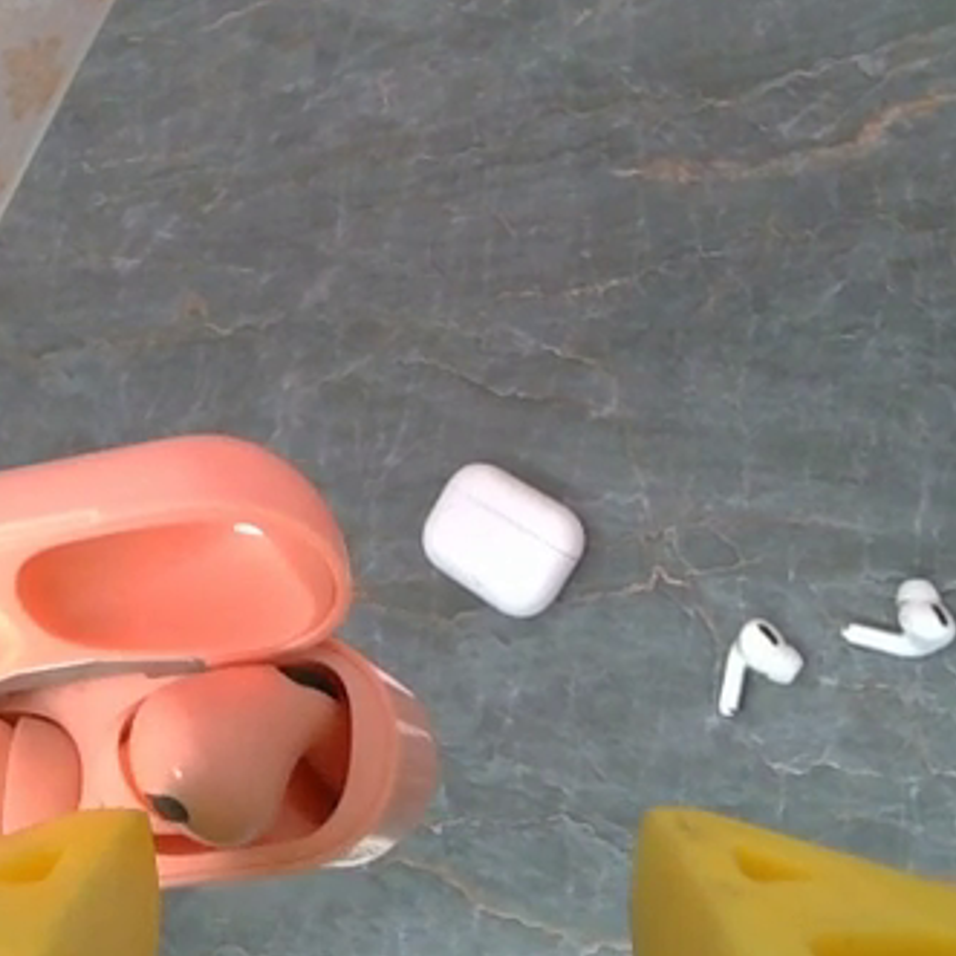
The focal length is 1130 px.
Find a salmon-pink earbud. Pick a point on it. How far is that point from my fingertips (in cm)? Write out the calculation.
Where the fingertips would meet: at (394, 857), depth ≈ 9.3 cm
Salmon-pink earbud: at (220, 743), depth ≈ 9.8 cm
Forward = object depth - fingertip depth = 9.8 - 9.3 = 0.5 cm
Right of the fingertips ≈ -1.5 cm
Down from the fingertips ≈ -0.8 cm
Total distance = √(forward² + right² + down²) = √(0.5² + (-1.5)² + (-0.8)²) = 1.8 cm
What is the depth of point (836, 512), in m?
0.377
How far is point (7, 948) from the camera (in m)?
0.067
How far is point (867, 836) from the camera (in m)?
0.342
